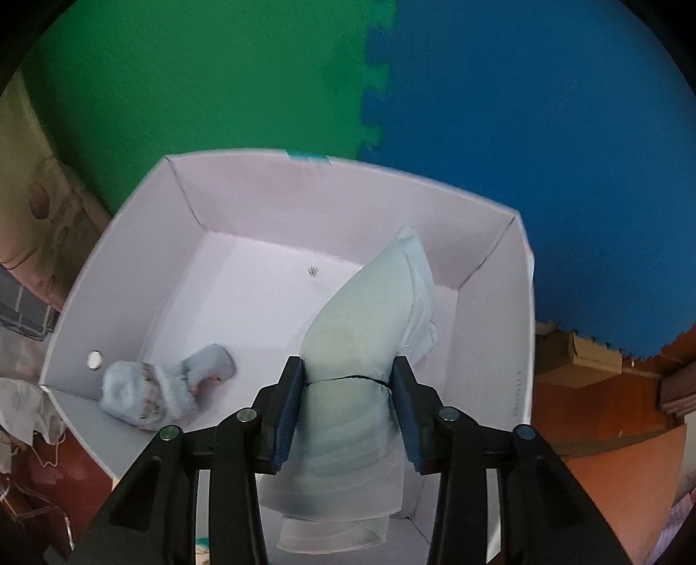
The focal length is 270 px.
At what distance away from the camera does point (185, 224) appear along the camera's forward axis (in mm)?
224

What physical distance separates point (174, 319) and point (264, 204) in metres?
0.136

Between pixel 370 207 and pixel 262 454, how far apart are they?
157 mm

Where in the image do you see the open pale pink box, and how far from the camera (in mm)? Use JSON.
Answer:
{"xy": [130, 260], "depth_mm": 166}

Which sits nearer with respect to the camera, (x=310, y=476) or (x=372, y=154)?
(x=310, y=476)

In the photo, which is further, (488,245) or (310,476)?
(488,245)

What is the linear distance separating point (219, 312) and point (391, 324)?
17.1 centimetres

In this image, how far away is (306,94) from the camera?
21.7cm

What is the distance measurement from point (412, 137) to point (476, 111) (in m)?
0.073

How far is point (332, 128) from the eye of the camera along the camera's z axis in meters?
0.249

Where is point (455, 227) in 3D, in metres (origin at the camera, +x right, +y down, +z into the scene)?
(0.071, -0.045, 0.164)

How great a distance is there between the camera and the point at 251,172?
0.565ft

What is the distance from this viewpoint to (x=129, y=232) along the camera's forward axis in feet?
0.519

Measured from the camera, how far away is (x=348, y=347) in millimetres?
102

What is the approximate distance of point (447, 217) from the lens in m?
0.159

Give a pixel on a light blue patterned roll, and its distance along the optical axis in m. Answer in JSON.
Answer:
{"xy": [147, 396], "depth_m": 0.141}

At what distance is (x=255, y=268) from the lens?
234 millimetres

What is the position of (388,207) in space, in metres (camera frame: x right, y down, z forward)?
(0.026, -0.058, 0.168)

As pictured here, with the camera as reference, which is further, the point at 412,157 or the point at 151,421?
the point at 412,157
